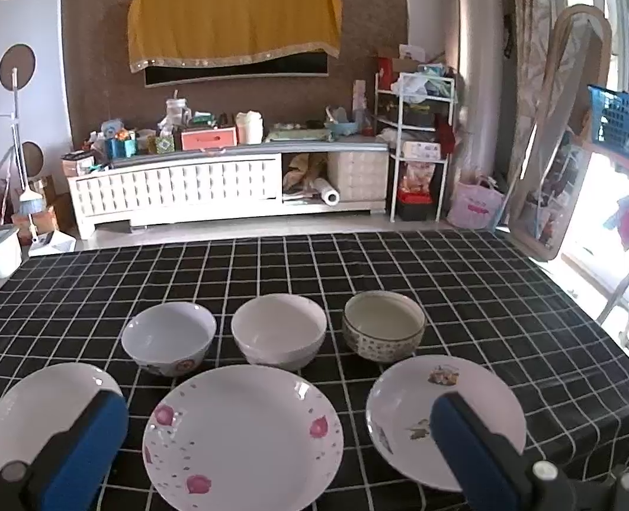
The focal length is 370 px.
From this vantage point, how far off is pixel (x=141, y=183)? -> 5 ft
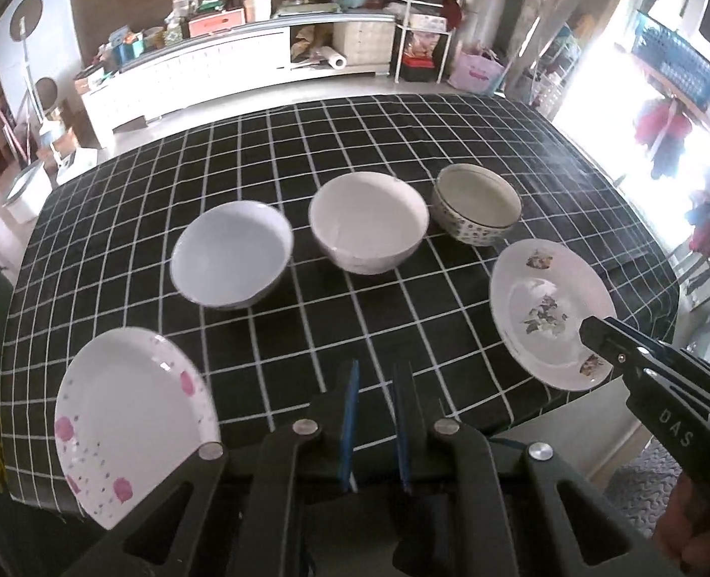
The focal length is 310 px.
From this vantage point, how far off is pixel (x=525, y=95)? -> 5 ft
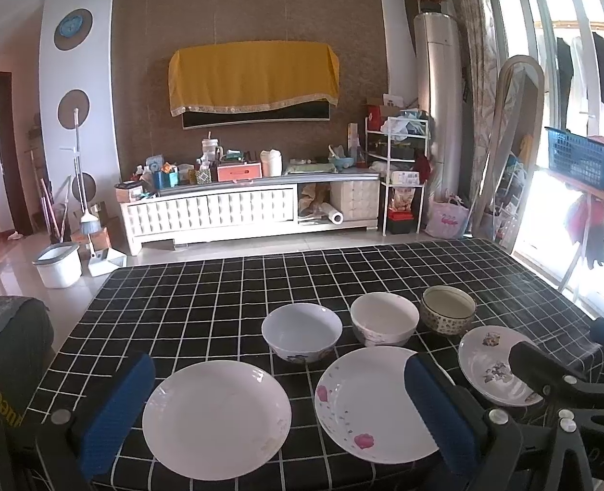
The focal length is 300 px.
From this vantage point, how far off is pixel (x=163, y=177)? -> 5 ft
